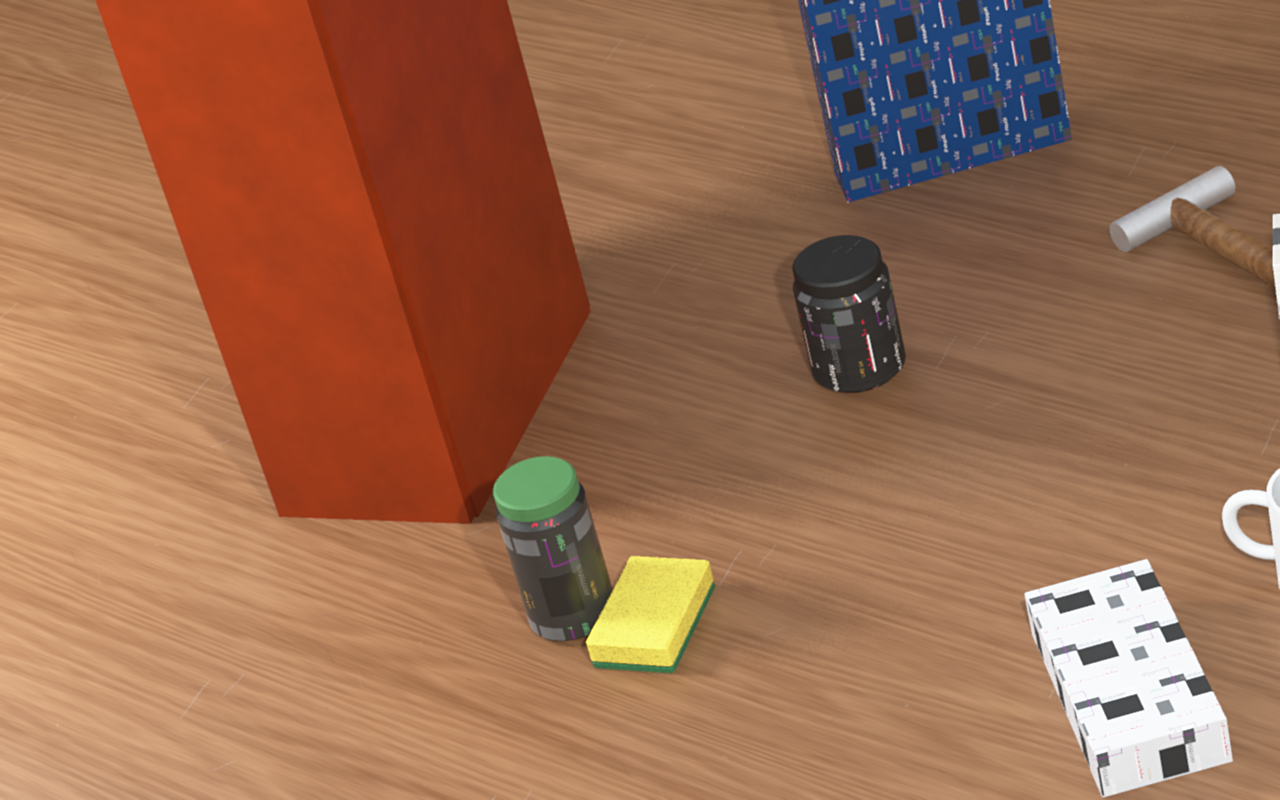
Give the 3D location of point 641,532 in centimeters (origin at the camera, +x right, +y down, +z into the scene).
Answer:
(0.1, 10.2, 248.0)

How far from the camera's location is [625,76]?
305.8 centimetres

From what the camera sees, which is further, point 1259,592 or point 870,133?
point 870,133

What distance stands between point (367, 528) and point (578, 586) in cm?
26.7

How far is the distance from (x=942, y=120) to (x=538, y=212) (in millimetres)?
375

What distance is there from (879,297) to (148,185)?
2.876 ft

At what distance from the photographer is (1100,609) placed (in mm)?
2230

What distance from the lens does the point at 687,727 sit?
7.498 ft

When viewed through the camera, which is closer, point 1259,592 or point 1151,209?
point 1259,592

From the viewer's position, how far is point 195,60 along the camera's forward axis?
2332 millimetres

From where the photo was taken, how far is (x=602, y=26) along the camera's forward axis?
3.148m

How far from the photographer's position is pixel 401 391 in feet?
8.107

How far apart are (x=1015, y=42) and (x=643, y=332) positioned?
1.319 ft

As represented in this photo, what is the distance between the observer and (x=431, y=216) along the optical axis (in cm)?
245.2

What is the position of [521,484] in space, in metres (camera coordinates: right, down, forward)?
(-0.086, 0.061, 2.341)

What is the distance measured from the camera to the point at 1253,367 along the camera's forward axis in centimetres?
248.2

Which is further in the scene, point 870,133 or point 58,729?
point 870,133
